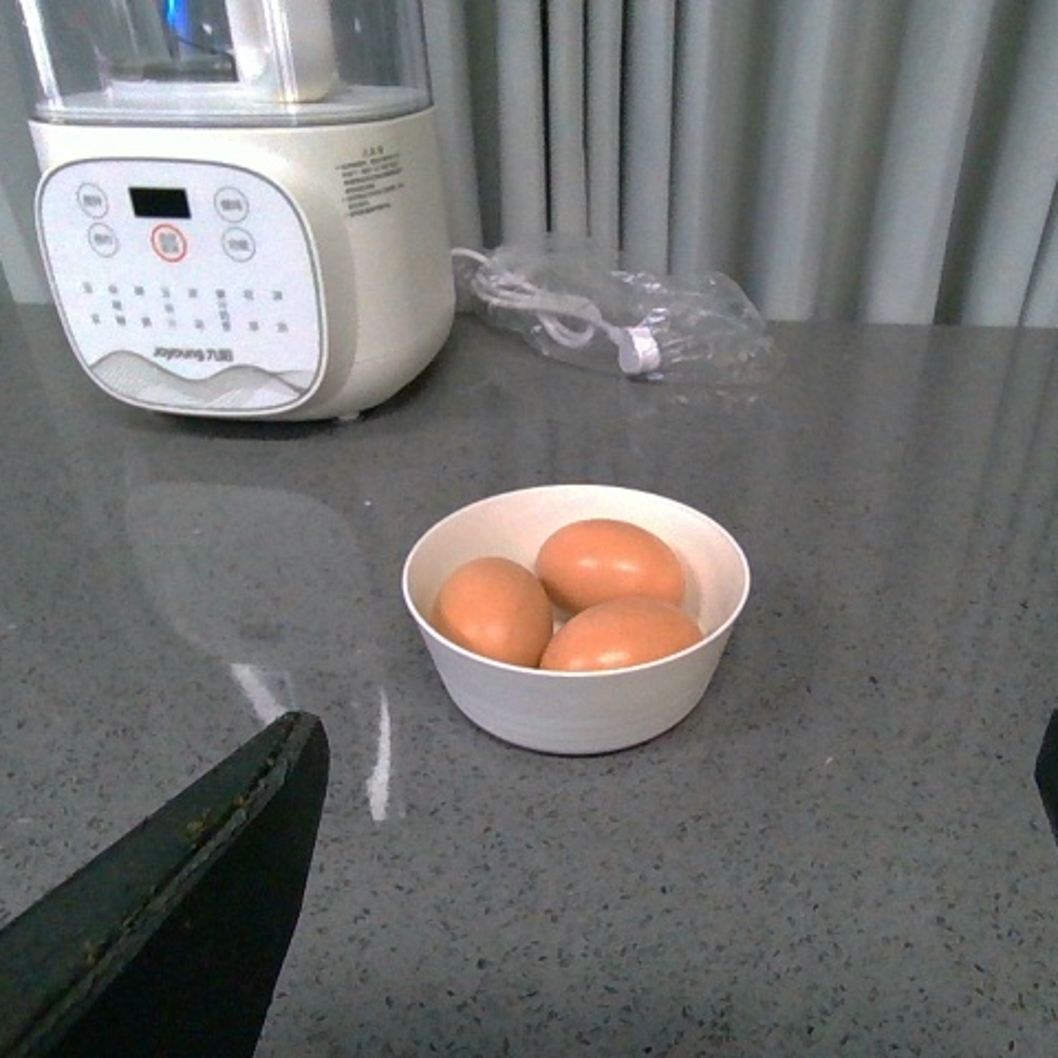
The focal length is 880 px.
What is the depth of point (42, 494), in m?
0.442
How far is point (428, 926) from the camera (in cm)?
23.3
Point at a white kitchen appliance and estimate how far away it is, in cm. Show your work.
Pixel: (243, 210)
Endpoints: (38, 219), (441, 189)
Apparent span = √((441 − 38)² + (219 − 189)²) = 404 px
Actual span ≈ 21.0 cm
Depth = focal length × actual span / apparent span = 880 × 21.0 / 404 = 45.7 cm
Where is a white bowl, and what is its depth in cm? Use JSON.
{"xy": [541, 710], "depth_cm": 26.5}
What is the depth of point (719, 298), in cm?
57.8
